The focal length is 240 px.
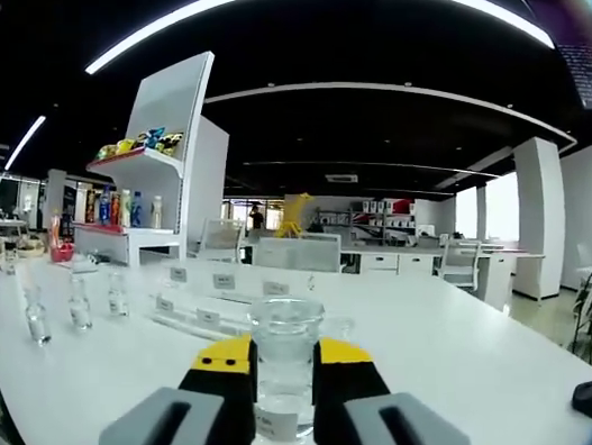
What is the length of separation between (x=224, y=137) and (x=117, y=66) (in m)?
2.234

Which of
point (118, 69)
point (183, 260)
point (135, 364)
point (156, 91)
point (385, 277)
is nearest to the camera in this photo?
point (135, 364)

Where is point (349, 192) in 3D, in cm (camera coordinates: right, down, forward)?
(127.8, -70.4, 549.4)

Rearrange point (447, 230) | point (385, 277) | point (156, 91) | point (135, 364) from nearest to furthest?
point (135, 364) → point (385, 277) → point (156, 91) → point (447, 230)

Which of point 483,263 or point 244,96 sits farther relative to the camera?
point 244,96

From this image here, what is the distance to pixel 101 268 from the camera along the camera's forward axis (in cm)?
73.5

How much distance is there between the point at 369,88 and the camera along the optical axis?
2.510 meters

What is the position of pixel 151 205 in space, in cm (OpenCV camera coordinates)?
(-83.4, -10.2, 118.4)

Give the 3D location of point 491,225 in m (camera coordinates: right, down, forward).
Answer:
(4.208, 0.056, 3.815)

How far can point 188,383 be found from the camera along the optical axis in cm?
6.2

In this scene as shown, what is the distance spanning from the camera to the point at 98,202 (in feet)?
3.504

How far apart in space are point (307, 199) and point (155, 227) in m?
1.895

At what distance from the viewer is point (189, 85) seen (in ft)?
3.941

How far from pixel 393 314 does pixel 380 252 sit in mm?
1935

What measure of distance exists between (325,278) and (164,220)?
0.900 m

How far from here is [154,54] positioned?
191.6 cm

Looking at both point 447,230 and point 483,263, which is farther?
point 447,230

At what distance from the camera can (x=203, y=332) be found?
0.387 meters

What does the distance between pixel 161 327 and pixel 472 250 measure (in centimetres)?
276.0

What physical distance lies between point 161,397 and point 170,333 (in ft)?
1.359

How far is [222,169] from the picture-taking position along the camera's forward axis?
383.5cm

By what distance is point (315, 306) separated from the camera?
11.4cm

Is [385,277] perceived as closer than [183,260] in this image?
Yes
